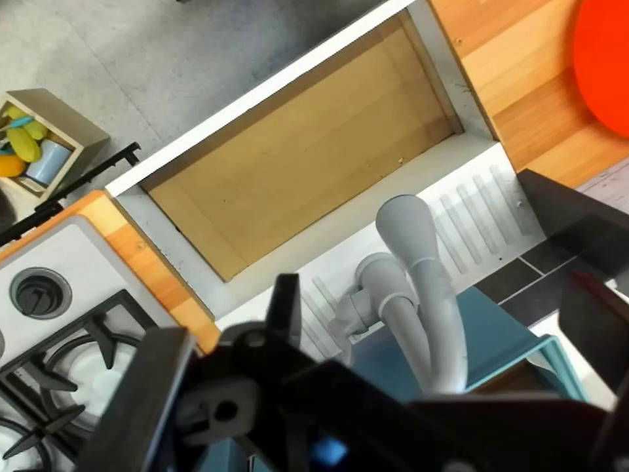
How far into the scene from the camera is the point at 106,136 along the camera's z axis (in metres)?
0.973

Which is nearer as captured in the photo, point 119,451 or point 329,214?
point 119,451

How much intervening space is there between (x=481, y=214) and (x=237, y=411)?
0.400m

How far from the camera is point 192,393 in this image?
10.9 cm

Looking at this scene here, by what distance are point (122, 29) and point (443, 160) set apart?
2.396 ft

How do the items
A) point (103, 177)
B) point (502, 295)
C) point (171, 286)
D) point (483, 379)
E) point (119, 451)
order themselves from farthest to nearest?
1. point (103, 177)
2. point (171, 286)
3. point (502, 295)
4. point (483, 379)
5. point (119, 451)

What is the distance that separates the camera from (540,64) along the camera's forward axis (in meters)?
0.424

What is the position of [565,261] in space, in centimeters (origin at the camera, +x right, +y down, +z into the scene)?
(23.2, 2.3, 42.8)

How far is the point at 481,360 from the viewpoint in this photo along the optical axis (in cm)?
34.2

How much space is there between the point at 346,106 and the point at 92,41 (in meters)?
0.651

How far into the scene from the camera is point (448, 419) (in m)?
0.085

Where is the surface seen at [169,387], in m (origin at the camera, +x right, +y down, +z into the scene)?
(-0.028, 0.029, 0.096)

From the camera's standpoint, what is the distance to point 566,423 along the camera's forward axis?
0.280 feet

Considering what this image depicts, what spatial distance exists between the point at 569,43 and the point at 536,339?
0.275m

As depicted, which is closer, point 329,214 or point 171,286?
point 171,286

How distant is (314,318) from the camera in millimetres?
490

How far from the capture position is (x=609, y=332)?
12.6 centimetres

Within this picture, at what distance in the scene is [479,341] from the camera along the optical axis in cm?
36.4

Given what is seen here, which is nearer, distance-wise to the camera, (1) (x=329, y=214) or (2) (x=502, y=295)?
(2) (x=502, y=295)

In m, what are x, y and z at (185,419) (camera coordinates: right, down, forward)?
(-0.028, 0.040, 0.108)

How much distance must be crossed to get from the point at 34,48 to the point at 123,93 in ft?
0.547

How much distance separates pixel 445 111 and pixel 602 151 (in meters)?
0.165

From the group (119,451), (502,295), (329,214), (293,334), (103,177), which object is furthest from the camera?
(103,177)
